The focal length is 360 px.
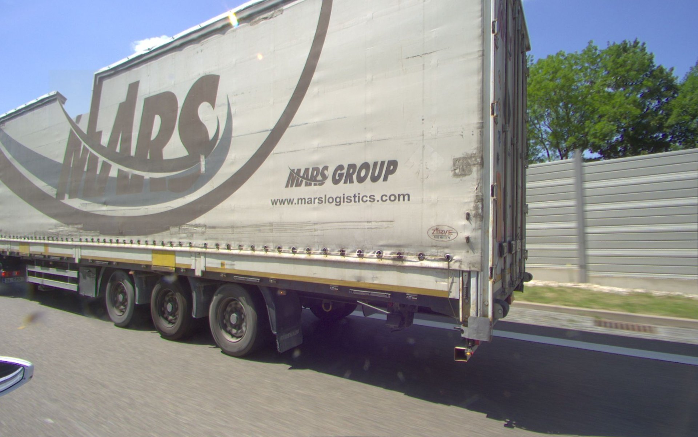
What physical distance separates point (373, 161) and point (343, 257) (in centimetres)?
91

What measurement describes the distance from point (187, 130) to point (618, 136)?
30.9m

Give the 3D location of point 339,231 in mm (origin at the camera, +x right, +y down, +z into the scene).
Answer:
(-98, 59, 3397)

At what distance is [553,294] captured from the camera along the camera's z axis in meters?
7.41

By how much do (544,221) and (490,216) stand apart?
1.09 meters

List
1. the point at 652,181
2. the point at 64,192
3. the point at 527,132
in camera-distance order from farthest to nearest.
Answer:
the point at 652,181, the point at 64,192, the point at 527,132

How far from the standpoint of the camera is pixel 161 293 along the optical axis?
5203 mm

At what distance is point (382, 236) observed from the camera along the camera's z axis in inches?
124

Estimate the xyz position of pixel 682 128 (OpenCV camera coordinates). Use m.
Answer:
(27.68, -7.68, 29.65)

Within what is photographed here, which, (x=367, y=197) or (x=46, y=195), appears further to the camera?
(x=46, y=195)

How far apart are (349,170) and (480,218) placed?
48.5 inches

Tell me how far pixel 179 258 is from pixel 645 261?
908 cm

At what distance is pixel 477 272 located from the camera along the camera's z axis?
2.73 metres

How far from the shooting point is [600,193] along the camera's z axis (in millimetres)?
8100

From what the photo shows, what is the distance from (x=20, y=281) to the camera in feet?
26.9

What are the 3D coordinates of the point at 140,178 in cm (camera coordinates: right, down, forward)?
(-307, -66, 524)

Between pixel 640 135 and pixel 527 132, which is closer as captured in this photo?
pixel 527 132

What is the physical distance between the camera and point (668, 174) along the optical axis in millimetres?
7352

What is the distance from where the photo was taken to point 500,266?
2.67m

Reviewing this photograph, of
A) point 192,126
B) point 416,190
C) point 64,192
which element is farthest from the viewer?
point 64,192

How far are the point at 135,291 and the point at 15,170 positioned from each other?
17.0 feet

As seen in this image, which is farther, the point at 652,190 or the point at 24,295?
the point at 24,295

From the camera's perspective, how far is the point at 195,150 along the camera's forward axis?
15.0 ft
